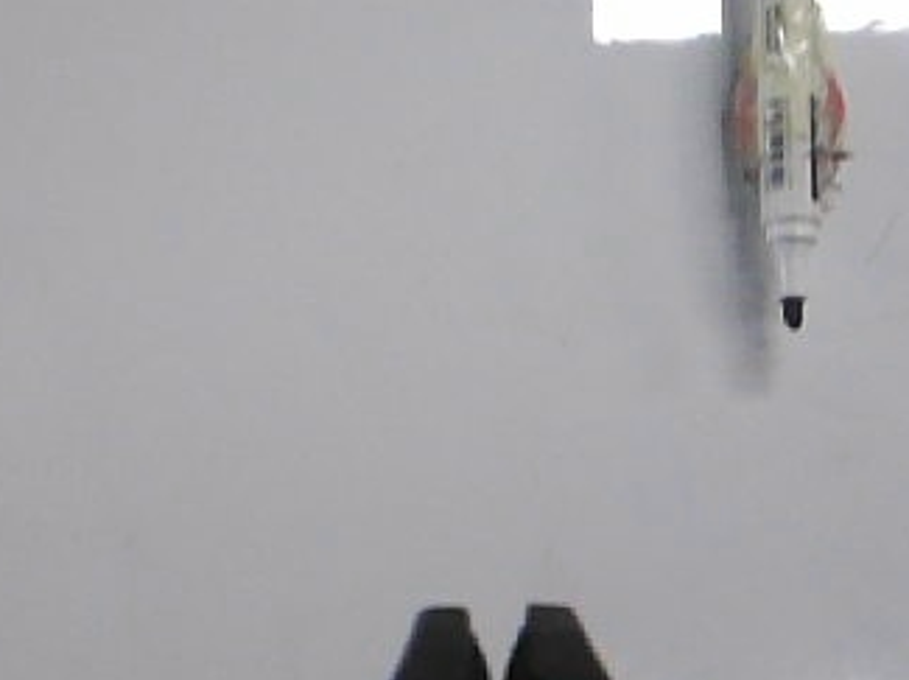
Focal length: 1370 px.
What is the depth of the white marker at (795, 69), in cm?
33.8
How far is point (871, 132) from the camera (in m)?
0.369
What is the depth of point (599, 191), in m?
0.360
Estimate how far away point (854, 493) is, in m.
0.336
